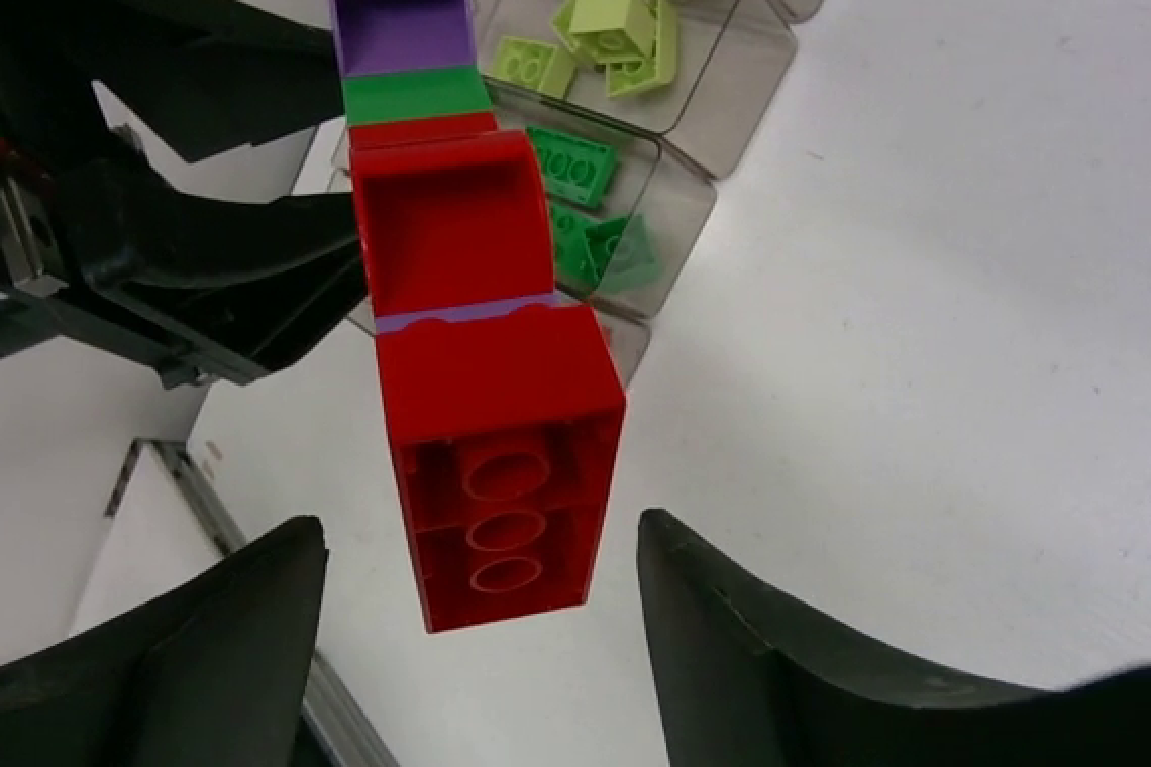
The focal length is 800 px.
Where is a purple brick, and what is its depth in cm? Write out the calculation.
Pixel: (398, 5)
Opposite edges: (333, 18), (468, 6)
Size in the image = sqrt((468 - 333)**2 + (18 - 6)**2) = 136 px
True size ~ 3.2 cm
Distance = focal length * true size / size in the image = 800 * 3.2 / 136 = 18.8 cm
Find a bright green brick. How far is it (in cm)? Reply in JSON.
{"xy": [534, 65], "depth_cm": 45.5}
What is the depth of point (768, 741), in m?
0.076
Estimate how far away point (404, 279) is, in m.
0.137
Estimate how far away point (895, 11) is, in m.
0.349
